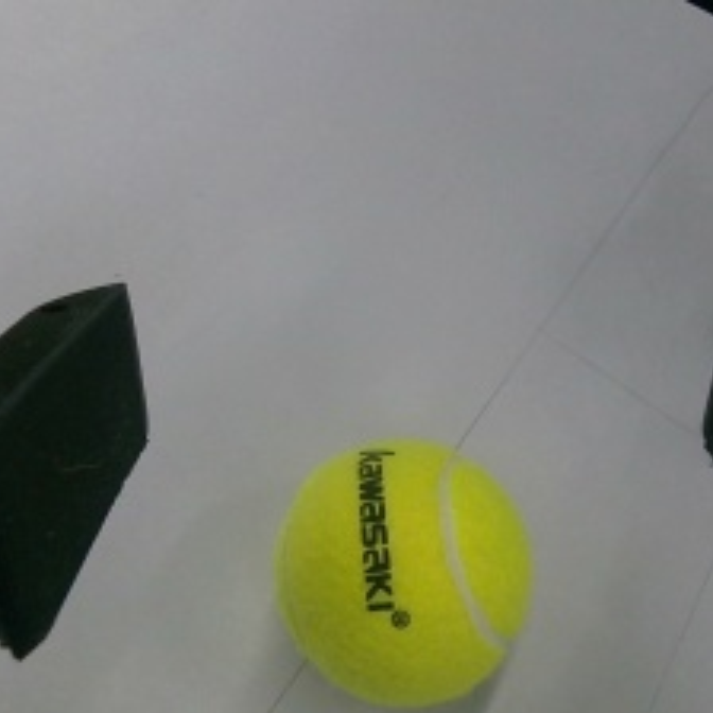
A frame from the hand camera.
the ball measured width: 6.1 cm
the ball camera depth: 15.1 cm
